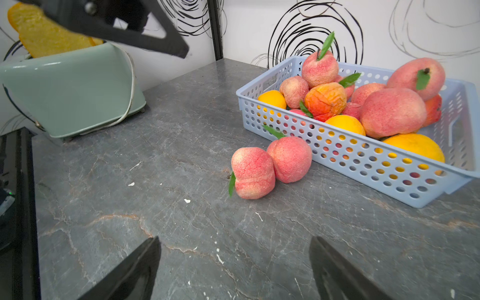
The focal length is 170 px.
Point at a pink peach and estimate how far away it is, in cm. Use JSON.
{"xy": [289, 150], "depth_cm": 24.6}
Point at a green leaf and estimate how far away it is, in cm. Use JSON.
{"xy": [327, 45], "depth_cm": 33.1}
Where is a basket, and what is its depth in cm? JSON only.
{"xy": [402, 174], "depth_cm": 21.7}
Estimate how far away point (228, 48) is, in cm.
79.2
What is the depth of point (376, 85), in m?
0.335
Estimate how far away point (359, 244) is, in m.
0.209
